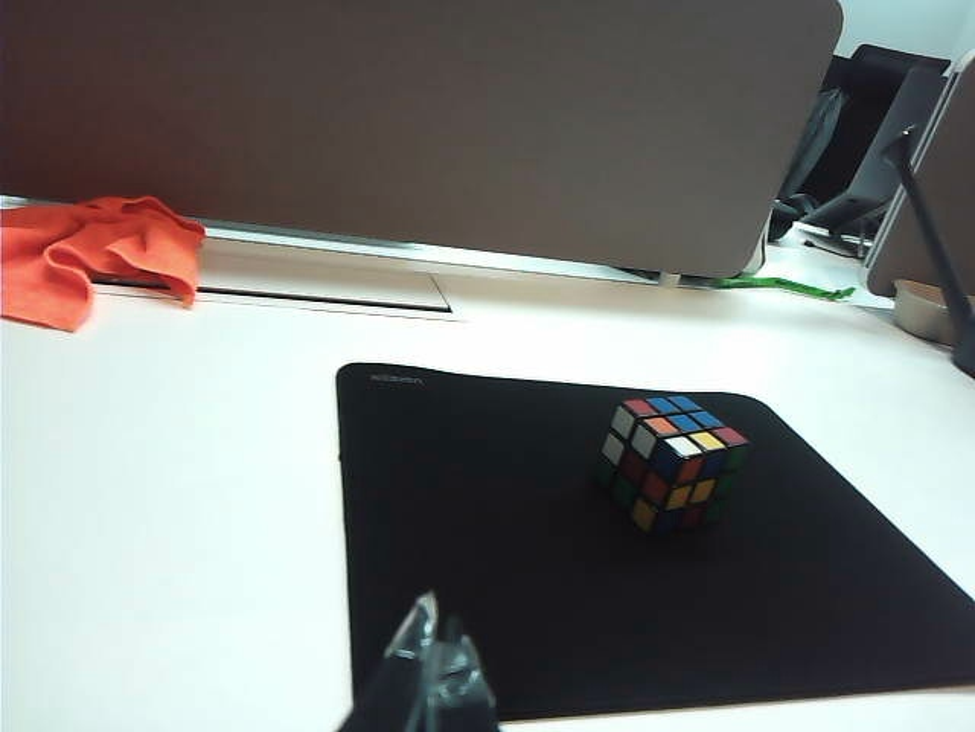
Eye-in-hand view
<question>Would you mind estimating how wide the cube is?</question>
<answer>That'd be about 7.9cm.</answer>
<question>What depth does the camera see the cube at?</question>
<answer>Around 37.9cm.</answer>
